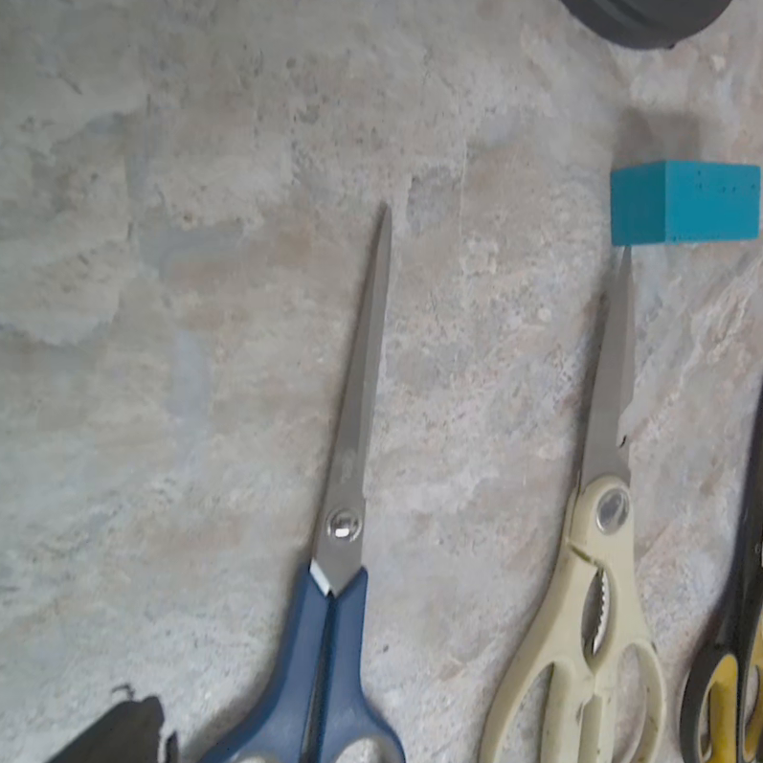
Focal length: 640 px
Which direction, right or left, should a viewer glance to move from the teal block at (677, 201) over to the broad bright blade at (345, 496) in this picture?
A: left B: right
A
In a photo editor, should I drag the teal block at (677, 201) left or right to bring it horizontally closer to the broad bright blade?
A: left B: right
A
